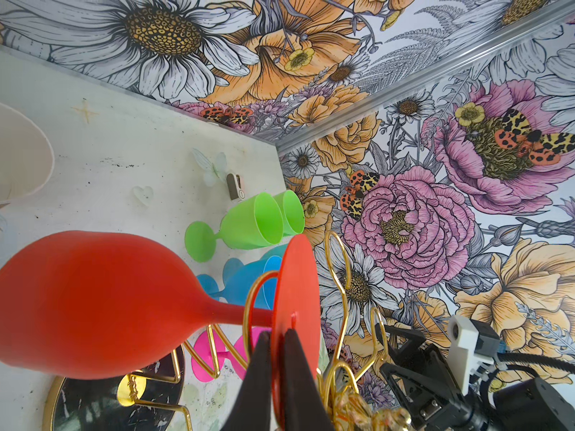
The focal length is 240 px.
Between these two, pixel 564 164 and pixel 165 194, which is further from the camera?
pixel 564 164

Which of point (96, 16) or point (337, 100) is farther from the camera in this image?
point (337, 100)

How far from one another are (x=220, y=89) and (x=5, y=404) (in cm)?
52.3

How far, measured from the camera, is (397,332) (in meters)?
0.41

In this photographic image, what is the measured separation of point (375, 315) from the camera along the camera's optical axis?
0.81m

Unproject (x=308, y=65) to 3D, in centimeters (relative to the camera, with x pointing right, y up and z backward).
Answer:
(4.4, 30.4, -51.8)

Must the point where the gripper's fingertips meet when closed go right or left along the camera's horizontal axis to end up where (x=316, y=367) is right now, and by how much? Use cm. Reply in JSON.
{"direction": "right", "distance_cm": 2.0}

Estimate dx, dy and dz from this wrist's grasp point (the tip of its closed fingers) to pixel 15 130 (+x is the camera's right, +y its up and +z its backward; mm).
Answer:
(-245, 120, -114)

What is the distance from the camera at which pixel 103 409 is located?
272mm

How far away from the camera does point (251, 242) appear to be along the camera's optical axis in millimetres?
380

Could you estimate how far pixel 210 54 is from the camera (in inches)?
16.10

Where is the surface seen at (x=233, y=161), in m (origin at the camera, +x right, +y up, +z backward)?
(-0.141, 0.133, -0.622)

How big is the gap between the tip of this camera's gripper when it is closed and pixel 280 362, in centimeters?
1.6

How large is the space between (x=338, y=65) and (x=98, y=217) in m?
0.54

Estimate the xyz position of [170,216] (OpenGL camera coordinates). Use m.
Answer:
(-0.209, -0.001, -0.426)

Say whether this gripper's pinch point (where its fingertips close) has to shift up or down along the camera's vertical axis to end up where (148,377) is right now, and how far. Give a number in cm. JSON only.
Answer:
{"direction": "down", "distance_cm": 15.0}

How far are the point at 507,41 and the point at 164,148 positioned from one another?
839 mm

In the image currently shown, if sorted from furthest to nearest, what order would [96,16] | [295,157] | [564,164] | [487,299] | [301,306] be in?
1. [295,157]
2. [487,299]
3. [564,164]
4. [96,16]
5. [301,306]

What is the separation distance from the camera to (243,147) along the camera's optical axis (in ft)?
2.23

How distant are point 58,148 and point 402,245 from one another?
2.673 feet

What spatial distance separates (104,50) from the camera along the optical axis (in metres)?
0.34

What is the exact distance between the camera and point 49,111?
0.30 metres

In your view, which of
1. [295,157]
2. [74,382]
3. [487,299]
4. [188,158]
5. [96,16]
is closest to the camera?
[74,382]

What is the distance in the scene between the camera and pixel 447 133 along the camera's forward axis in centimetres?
68.7

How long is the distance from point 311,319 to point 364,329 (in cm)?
80.2

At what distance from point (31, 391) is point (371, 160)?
0.83 m

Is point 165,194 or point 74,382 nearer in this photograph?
point 74,382
